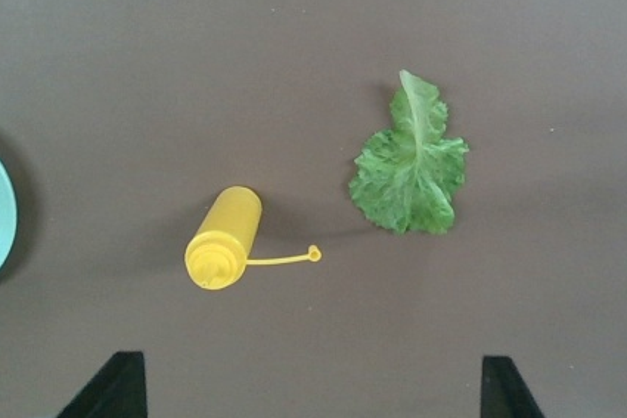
Name the side of the yellow squeeze bottle at (220, 247) where the leaf isn't, right or left.
Answer:
left
In image pixels, stepping by dx = x of the yellow squeeze bottle at (220, 247) minus x of the leaf moves you which way, left or right?
Answer:
left
